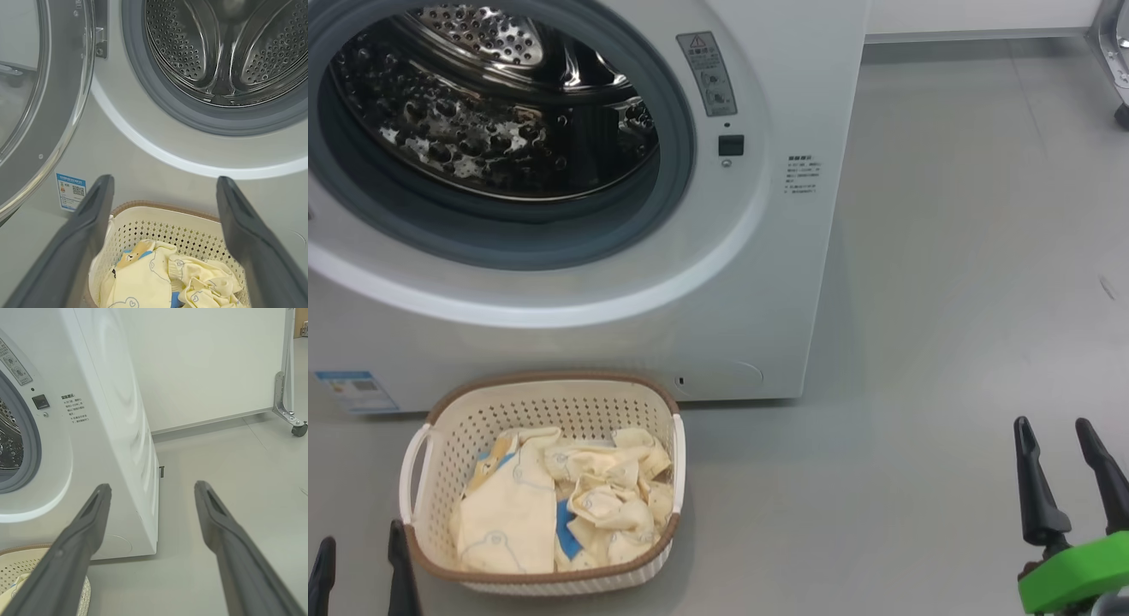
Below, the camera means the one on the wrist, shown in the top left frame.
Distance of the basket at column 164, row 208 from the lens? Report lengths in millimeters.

530 millimeters

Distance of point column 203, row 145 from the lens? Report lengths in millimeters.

470 millimeters

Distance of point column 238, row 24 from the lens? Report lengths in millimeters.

626 millimeters

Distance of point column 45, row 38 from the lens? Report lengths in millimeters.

279 millimeters

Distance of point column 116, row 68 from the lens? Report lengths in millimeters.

418 millimeters

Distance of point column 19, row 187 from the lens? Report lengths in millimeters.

236 millimeters

